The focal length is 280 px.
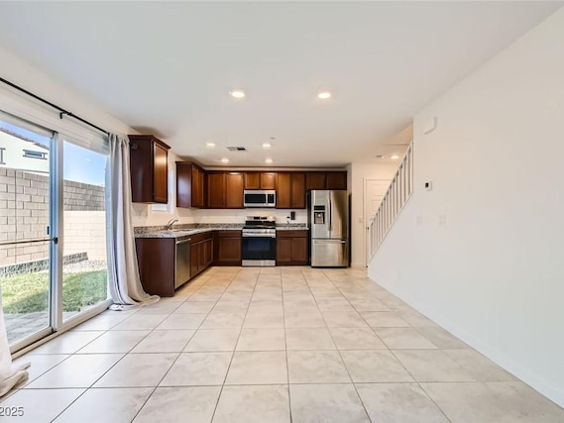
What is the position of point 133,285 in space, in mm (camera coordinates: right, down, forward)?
(-1986, 994, 3791)

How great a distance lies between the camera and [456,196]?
274 cm

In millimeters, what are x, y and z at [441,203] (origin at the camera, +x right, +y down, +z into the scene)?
(1696, -85, 2976)

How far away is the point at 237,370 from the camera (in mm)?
2132

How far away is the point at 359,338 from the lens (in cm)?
268

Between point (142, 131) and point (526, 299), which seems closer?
point (526, 299)

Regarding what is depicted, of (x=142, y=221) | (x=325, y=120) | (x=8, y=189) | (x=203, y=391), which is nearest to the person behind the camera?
(x=203, y=391)

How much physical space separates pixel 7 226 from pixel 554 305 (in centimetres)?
404

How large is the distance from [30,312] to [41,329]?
189 millimetres

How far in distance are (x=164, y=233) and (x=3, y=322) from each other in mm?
2459

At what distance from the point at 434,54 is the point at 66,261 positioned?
13.0 ft

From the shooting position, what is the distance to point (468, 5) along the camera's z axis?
66.0 inches

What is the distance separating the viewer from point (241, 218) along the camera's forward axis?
23.9 feet

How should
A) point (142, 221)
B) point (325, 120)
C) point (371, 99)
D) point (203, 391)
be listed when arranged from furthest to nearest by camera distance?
point (142, 221), point (325, 120), point (371, 99), point (203, 391)

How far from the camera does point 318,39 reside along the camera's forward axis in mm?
1992

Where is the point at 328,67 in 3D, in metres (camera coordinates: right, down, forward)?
(0.39, -1.21, 2.37)

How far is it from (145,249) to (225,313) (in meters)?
1.66

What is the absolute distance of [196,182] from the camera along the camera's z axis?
6260 millimetres

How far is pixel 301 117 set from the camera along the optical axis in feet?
11.6

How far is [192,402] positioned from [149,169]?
3191mm

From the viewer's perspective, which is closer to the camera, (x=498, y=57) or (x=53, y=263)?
(x=498, y=57)

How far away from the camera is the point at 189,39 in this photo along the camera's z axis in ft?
6.58

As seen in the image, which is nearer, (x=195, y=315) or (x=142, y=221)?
(x=195, y=315)
